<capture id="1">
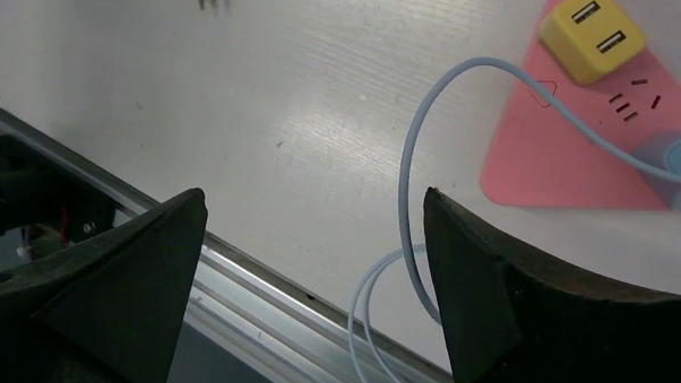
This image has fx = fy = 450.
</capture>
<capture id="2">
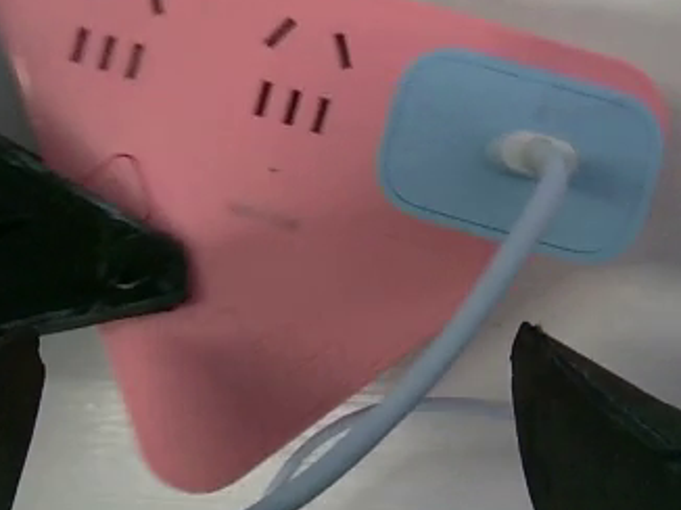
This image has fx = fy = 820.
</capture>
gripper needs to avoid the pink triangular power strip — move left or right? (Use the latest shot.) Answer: Right.
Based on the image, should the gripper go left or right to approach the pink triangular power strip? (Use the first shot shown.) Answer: Right.
